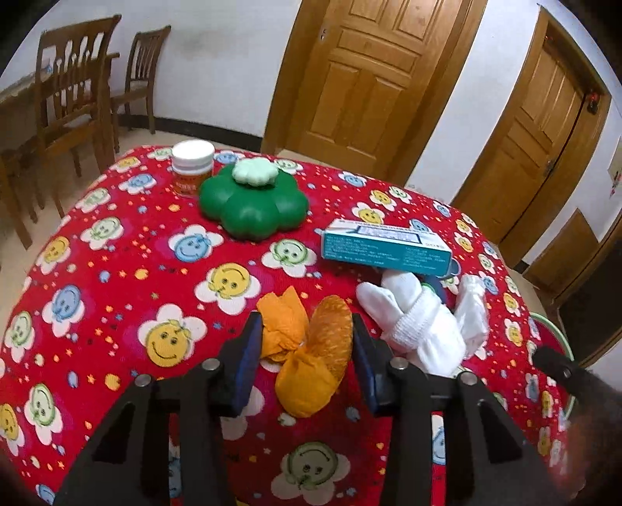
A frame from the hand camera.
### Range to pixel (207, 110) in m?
1.3 m

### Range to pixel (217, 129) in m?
1.4 m

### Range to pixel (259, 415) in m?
0.1 m

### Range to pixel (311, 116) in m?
1.4 m

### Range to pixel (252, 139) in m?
1.4 m

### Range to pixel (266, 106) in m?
1.3 m

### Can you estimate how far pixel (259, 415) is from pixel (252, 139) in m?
1.6 m

